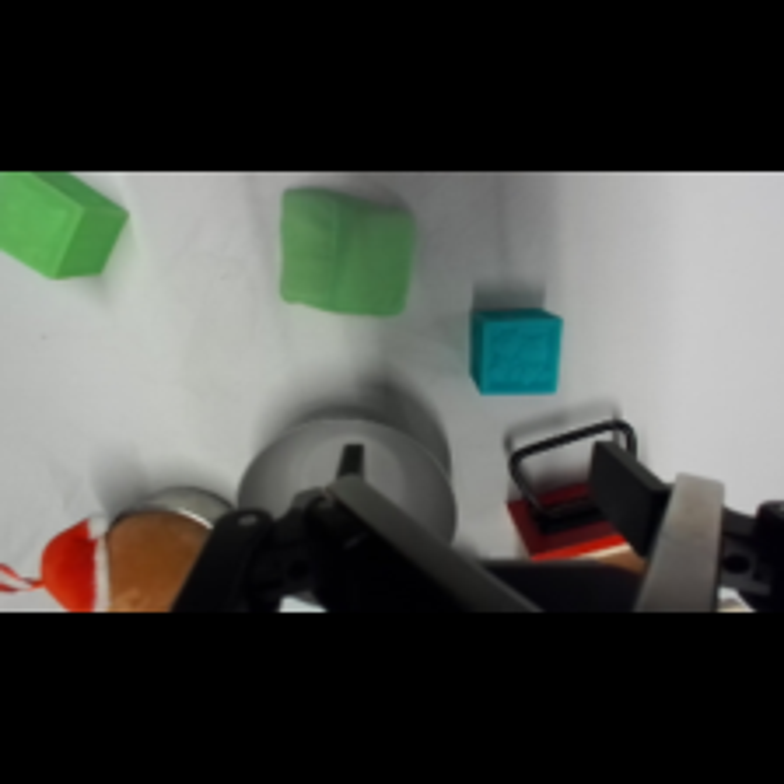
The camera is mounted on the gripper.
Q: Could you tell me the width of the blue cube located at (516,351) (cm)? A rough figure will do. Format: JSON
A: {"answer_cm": 6}
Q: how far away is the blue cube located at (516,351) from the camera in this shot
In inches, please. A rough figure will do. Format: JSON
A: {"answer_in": 12}
